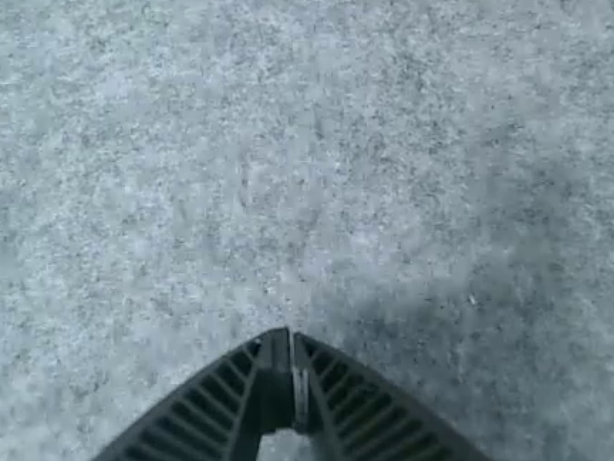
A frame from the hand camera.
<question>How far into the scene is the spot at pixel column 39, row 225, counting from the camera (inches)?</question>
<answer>Around 7.7 in.</answer>
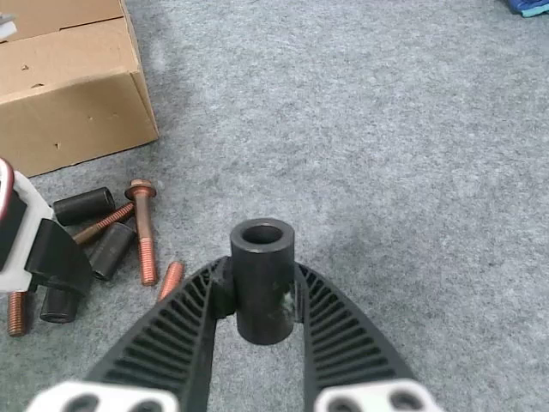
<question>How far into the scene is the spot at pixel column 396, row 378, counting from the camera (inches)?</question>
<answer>Around 3.1 in.</answer>
